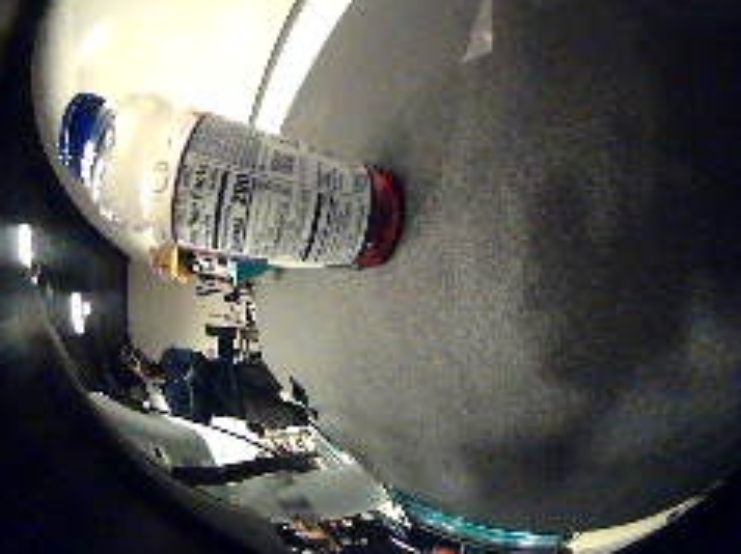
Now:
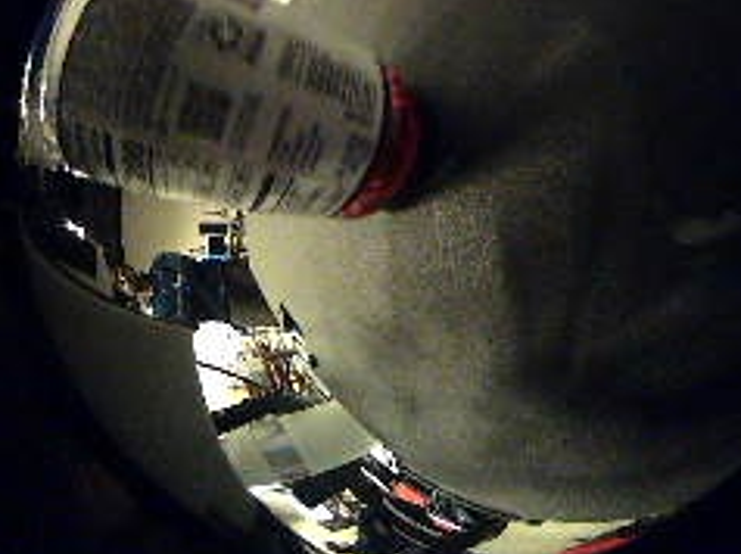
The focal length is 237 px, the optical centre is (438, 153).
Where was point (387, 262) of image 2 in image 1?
[344, 323]
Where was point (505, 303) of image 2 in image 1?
[385, 333]
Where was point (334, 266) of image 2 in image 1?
[321, 334]
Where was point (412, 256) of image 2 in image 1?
[353, 316]
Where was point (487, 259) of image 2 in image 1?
[377, 311]
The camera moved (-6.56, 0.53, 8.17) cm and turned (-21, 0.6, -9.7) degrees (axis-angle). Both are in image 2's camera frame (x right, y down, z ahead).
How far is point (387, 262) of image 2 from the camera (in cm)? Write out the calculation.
In image 1: (344, 323)
Lens distortion: too large to triangulate
Estimated depth ≈ 9.8 cm
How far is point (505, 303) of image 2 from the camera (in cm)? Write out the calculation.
In image 1: (385, 333)
Lens distortion: too large to triangulate
Estimated depth ≈ 6.2 cm
